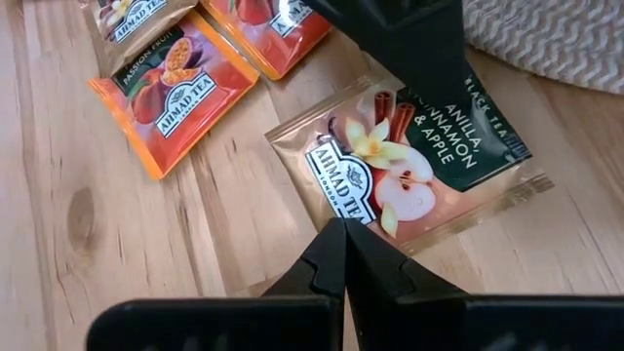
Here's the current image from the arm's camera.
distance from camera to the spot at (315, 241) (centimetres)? 8.5 centimetres, roughly.
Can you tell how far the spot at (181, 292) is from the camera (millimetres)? Roughly 127 millimetres from the viewpoint.
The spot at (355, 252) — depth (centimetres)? It's roughly 8.2 centimetres from the lens.
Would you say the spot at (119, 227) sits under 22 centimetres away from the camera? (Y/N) Y
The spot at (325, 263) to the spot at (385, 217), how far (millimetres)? Estimated: 46 millimetres.
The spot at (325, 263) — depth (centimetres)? 7.1 centimetres.
